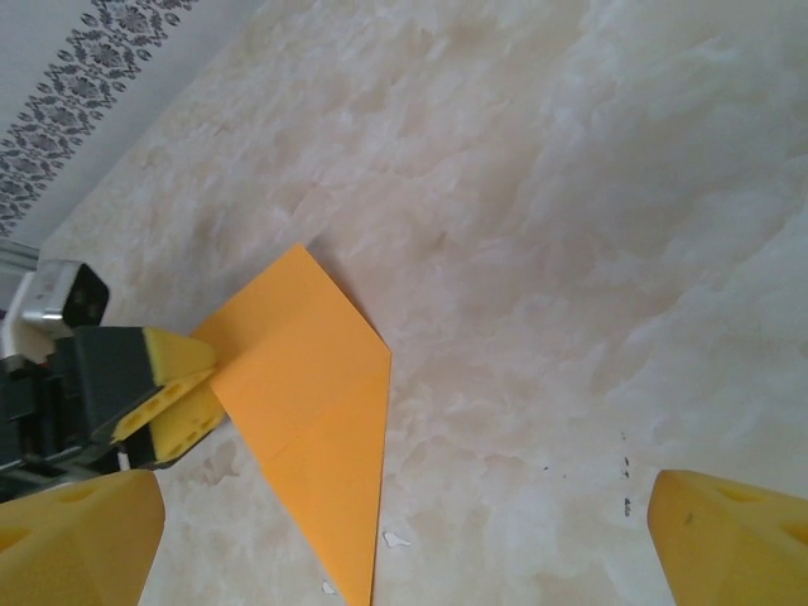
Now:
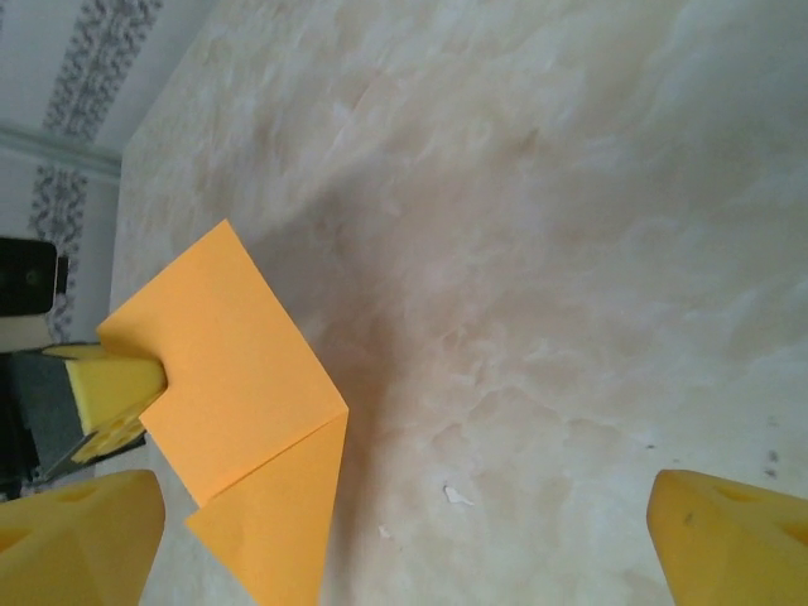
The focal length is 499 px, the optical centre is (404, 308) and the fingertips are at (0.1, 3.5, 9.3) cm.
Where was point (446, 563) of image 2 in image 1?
[387, 604]
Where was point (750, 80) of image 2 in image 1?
[587, 201]
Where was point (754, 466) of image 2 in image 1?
[616, 470]
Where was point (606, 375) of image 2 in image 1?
[509, 417]
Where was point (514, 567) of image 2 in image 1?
[448, 593]
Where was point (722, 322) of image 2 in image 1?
[585, 367]
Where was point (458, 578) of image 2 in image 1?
out of view
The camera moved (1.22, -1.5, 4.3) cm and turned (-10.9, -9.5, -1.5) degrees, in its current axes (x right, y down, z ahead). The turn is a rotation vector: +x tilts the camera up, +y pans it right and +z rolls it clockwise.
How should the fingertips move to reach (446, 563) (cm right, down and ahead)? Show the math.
Match in image 1: (387, 604)
Lens distortion: small
Without the rotation = (387, 604) rotated by (10.9, 9.5, 1.5) degrees = (462, 489)
Parallax in y = 489 - 563 = -74 px
Pixels from centre = 489 - 308 = 181 px
Depth = (focal length * move down - pixels from centre * move ahead) / parallax = (499 * (-1.5) - 181 * 4.3) / (-74) = (-748.5 - 778.3) / (-74) = -1526.8 / (-74) = 20.6 cm
Right of the camera = (x - centre x) * depth / focal length = (446 - 404) * 20.6 / 499 = 1.7 cm
Down from the camera = (y - centre y) * depth / focal length = (563 - 308) * 20.6 / 499 = 10.5 cm
From the fingertips = (right, down, depth) - fingertips = (1.7, 10.5, 20.6) - (0.1, 3.5, 9.3) = (1.6, 7.0, 11.3) cm
Would the fingertips close on that exact spot? no
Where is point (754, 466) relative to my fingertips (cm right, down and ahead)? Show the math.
Match in image 1: (616, 470)
Lens distortion: small
Without the rotation = (616, 470) rotated by (10.9, 9.5, 1.5) degrees = (706, 386)
Parallax in y = 386 - 466 = -80 px
Pixels from centre = 386 - 308 = 78 px
Depth = (focal length * move down - pixels from centre * move ahead) / parallax = (499 * (-1.5) - 78 * 4.3) / (-80) = (-748.5 - 335.4) / (-80) = -1083.9 / (-80) = 13.5 cm
Right of the camera = (x - centre x) * depth / focal length = (754 - 404) * 13.5 / 499 = 9.5 cm
Down from the camera = (y - centre y) * depth / focal length = (466 - 308) * 13.5 / 499 = 4.3 cm
From the fingertips = (right, down, depth) - fingertips = (9.5, 4.3, 13.5) - (0.1, 3.5, 9.3) = (9.4, 0.8, 4.2) cm
Would the fingertips close on that exact spot? no
